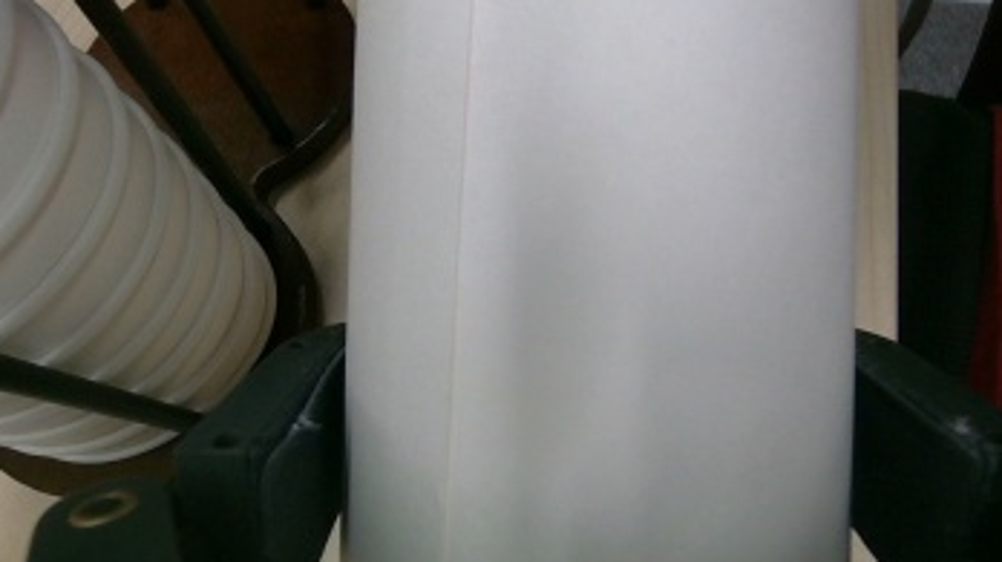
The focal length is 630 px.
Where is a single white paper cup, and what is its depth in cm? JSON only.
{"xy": [603, 263], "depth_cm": 5.9}
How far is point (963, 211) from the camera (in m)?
0.257
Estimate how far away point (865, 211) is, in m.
0.205
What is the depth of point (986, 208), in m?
0.256
